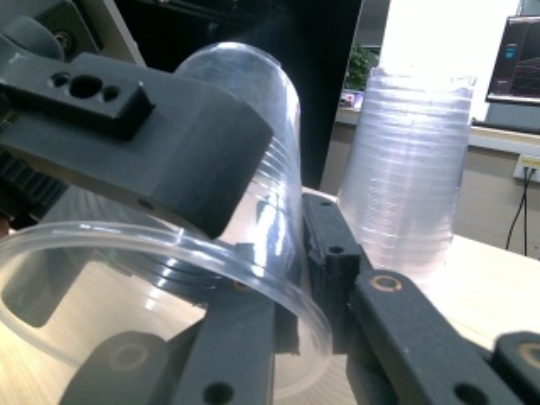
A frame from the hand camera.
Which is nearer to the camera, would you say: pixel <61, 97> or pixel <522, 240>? pixel <61, 97>
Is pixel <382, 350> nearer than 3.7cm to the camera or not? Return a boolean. false
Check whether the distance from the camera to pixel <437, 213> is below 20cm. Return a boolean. true
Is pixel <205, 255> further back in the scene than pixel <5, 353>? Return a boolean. false
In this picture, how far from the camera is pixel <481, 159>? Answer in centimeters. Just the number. 137.4
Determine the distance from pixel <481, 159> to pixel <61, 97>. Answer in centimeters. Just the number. 155.6
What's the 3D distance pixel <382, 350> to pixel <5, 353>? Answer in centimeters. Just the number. 25.2
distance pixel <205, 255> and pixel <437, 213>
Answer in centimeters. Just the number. 14.1
